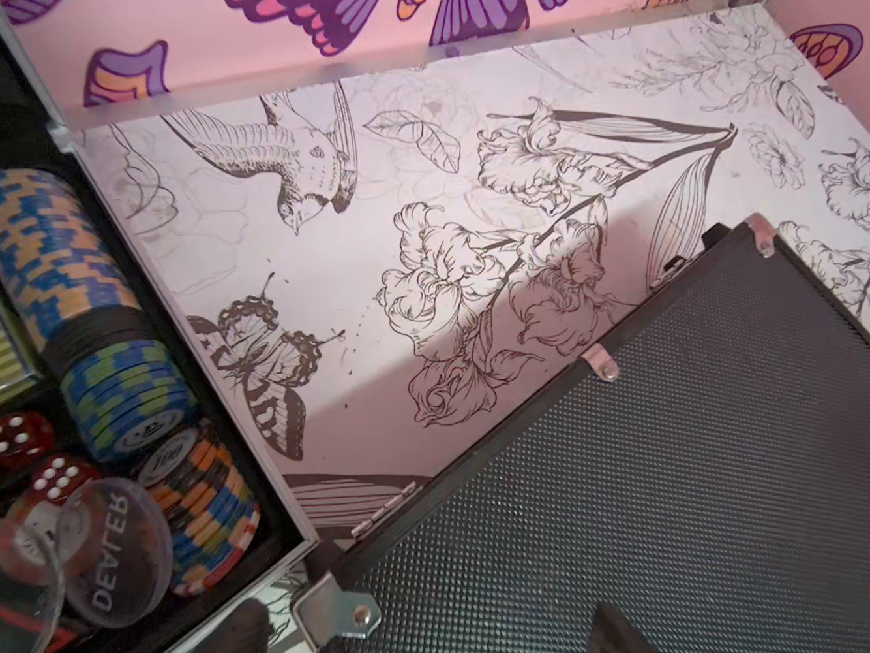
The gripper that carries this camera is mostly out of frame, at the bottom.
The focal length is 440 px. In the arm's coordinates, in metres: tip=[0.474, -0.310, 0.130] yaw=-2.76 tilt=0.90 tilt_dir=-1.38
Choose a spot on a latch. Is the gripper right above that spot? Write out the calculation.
Latch: at (330, 612)
Where the gripper would land: (393, 610)
Gap right in the picture ~ -0.020 m
Gap up in the picture ~ 0.001 m
Picture right, in the arm's axes = (cos(yaw), sin(yaw)) = (cos(-2.76), sin(-2.76)) = (-0.928, -0.372)
Picture up, in the arm's axes = (-sin(yaw), cos(yaw)) = (0.372, -0.928)
Move = gap right * picture right + gap up * picture up = -0.020 * (-0.928, -0.372) + 0.001 * (0.372, -0.928) = (0.019, 0.007) m
Target = tip + move = (0.474, -0.310) + (0.019, 0.007) = (0.493, -0.303) m
Length of the move = sqrt(0.019**2 + 0.007**2) = 0.02025 m
Lined up (within 0.02 m)? 0.02025 >= 0.02, so no
